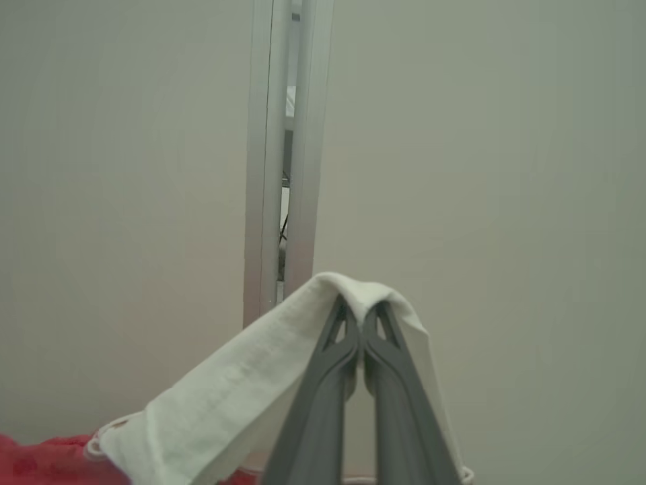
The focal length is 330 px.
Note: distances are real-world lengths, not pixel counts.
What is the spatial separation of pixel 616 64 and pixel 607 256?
0.634ft

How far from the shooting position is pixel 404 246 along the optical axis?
35.9cm

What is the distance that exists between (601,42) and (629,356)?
33.5cm

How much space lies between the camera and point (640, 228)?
0.314 meters

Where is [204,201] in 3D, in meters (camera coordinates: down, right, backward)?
(-0.043, -0.126, -0.373)

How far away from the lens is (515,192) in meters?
0.333

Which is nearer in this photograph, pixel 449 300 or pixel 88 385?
pixel 449 300

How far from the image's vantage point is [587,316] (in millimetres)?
333

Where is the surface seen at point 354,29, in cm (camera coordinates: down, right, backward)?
(-21.1, 3.2, -34.2)

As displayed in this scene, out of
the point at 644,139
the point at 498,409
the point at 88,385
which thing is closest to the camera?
the point at 644,139

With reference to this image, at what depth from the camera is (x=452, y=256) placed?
35.1 centimetres

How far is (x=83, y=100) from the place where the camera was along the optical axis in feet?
1.231

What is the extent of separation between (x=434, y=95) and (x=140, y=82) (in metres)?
0.300

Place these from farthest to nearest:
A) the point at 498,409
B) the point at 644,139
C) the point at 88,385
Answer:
the point at 88,385, the point at 498,409, the point at 644,139

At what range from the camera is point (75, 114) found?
1.239 ft

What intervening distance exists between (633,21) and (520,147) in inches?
6.23

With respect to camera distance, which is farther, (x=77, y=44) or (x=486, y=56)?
(x=77, y=44)

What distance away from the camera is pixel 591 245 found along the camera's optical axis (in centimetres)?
32.4

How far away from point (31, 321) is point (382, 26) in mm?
516

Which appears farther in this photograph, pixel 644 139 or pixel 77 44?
pixel 77 44

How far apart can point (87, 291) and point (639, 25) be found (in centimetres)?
64.7

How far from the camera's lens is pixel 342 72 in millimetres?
349

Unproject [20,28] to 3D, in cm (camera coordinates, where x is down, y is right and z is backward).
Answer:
(-22.3, -31.6, -37.4)
